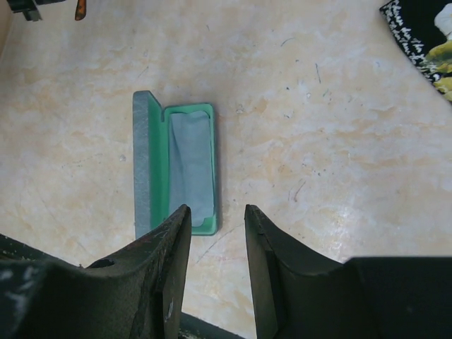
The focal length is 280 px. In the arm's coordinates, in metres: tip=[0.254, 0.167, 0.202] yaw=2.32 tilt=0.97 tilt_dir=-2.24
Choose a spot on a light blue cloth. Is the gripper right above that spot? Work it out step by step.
Light blue cloth: at (191, 155)
Going straight down, the gripper lands at: (254, 201)
Error right in the picture ≈ -0.078 m
Error up in the picture ≈ 0.057 m
Picture right, in the arm's axes = (cos(yaw), sin(yaw)) = (cos(2.32), sin(2.32)) = (-0.681, 0.732)
Picture up, in the arm's axes = (-sin(yaw), cos(yaw)) = (-0.732, -0.681)
Move = error right × picture right + error up × picture up = -0.078 × (-0.681, 0.732) + 0.057 × (-0.732, -0.681) = (0.011, -0.096) m
New position = tip + move = (0.254, 0.167) + (0.011, -0.096) = (0.265, 0.071) m
Length of the move = √(0.011² + (-0.096)²) = 0.097 m
Lined up (within 0.02 m)? 0.097 ≥ 0.02, so no
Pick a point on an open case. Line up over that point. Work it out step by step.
Open case: at (176, 166)
Going straight down, the gripper lands at: (254, 201)
Error right in the picture ≈ -0.096 m
Error up in the picture ≈ 0.043 m
Picture right, in the arm's axes = (cos(yaw), sin(yaw)) = (cos(2.32), sin(2.32)) = (-0.681, 0.732)
Picture up, in the arm's axes = (-sin(yaw), cos(yaw)) = (-0.732, -0.681)
Move = error right × picture right + error up × picture up = -0.096 × (-0.681, 0.732) + 0.043 × (-0.732, -0.681) = (0.034, -0.100) m
New position = tip + move = (0.254, 0.167) + (0.034, -0.100) = (0.288, 0.067) m
Length of the move = √(0.034² + (-0.100)²) = 0.106 m
Lined up before the move (within 0.02 m)? 0.106 ≥ 0.02, so no
